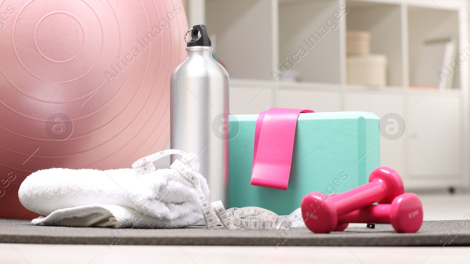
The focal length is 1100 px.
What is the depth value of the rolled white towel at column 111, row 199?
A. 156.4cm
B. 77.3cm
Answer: A. 156.4cm
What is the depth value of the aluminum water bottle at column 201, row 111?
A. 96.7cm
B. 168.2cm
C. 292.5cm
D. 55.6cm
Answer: B. 168.2cm
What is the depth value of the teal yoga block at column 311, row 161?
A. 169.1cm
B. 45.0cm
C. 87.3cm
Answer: A. 169.1cm
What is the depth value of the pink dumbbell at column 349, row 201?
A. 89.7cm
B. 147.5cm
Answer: B. 147.5cm
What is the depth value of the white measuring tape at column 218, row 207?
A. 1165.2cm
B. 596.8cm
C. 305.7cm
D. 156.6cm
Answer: D. 156.6cm
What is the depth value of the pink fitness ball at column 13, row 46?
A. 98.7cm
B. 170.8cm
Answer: B. 170.8cm
